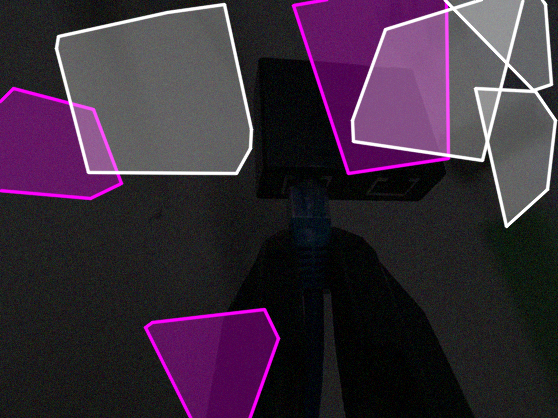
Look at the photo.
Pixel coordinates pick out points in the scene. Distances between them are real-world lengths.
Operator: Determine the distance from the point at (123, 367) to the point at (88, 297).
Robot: 1.1 inches.
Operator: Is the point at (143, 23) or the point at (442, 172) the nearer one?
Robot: The point at (442, 172).
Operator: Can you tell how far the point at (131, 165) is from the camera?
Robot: 6.0 inches.
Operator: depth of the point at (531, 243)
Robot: 12.1 inches.
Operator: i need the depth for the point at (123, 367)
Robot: 4.6 inches.
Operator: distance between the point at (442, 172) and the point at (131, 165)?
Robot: 4.9 inches.
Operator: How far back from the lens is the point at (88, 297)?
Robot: 4.7 inches.
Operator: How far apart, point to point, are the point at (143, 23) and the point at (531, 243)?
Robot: 13.9 inches.
